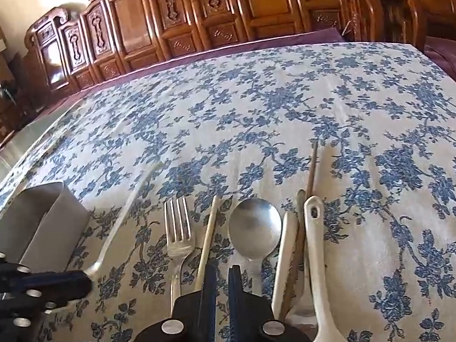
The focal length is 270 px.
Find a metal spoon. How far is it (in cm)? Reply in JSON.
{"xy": [256, 222], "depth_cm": 21.9}
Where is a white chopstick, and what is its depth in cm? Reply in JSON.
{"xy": [216, 200], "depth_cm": 25.8}
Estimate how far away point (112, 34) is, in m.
1.233
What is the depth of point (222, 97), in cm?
43.0
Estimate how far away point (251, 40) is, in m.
1.097
